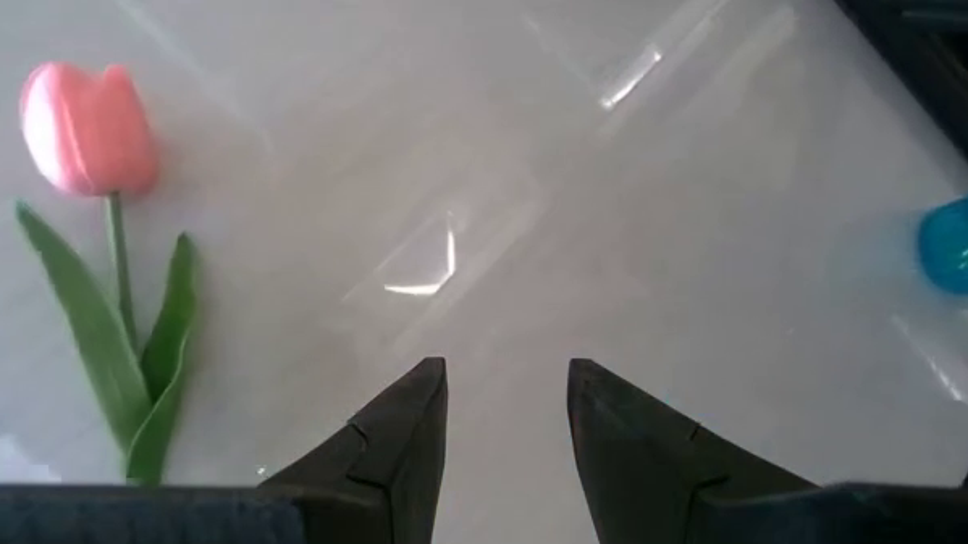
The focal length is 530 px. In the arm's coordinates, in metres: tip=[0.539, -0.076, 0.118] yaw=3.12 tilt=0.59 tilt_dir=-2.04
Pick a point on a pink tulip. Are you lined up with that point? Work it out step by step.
Pink tulip: pixel (88, 129)
Spot straight below the gripper: (413, 389)
Gap right in the image ≈ -0.120 m
Gap up in the image ≈ 0.088 m
Image right, in the arm's axes = (cos(yaw), sin(yaw)) = (cos(3.12), sin(3.12)) = (-1.000, 0.022)
Image up, in the arm's axes = (-sin(yaw), cos(yaw)) = (-0.022, -1.000)
Move = gap right · image right + gap up · image up = -0.120 · (-1.000, 0.022) + 0.088 · (-0.022, -1.000) = (0.118, -0.091) m
New position = tip + move = (0.539, -0.076) + (0.118, -0.091) = (0.657, -0.167) m
Length of the move = √(0.118² + (-0.091)²) = 0.149 m
Lined up (within 0.02 m)? 0.149 ≥ 0.02, so no
